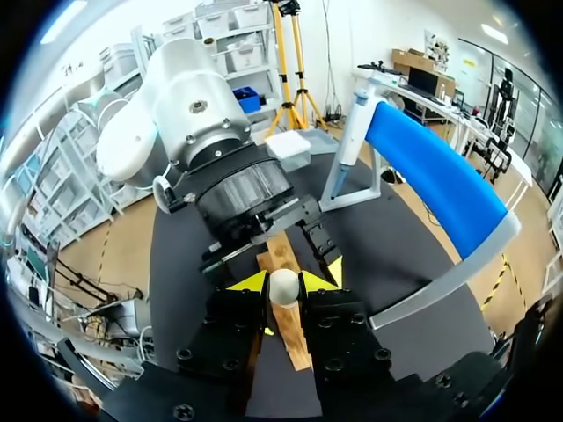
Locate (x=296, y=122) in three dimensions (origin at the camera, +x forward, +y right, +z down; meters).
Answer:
(1.854, 0.130, -0.884)

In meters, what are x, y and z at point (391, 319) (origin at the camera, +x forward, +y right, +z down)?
(0.201, 0.158, 0.169)

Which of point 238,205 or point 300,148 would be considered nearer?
point 238,205

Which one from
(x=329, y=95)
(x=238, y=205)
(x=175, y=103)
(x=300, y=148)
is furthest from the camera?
(x=329, y=95)

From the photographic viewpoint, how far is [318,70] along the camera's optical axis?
75.60 inches

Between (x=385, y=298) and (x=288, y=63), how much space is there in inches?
92.12

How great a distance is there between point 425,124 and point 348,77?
1.490 metres

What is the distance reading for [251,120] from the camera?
6.654 ft

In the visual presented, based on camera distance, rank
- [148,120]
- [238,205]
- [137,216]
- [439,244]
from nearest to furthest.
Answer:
[238,205], [148,120], [439,244], [137,216]

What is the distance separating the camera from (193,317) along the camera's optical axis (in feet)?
0.959

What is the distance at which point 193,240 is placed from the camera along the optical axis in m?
0.424

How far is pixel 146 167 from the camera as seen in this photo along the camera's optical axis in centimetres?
19.1

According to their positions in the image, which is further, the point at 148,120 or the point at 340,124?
the point at 340,124

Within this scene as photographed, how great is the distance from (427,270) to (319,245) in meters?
0.296

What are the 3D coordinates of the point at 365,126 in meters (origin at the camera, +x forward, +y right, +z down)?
(0.233, 0.116, -0.114)

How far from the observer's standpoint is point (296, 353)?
22.9 cm

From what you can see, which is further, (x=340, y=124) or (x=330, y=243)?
(x=340, y=124)

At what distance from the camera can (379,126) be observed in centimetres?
22.1

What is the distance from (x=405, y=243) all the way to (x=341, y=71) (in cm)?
261.5

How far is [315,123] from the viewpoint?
230.6cm

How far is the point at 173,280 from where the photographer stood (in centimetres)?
35.2

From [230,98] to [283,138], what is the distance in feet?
1.355

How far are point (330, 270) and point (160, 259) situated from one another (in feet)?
1.423
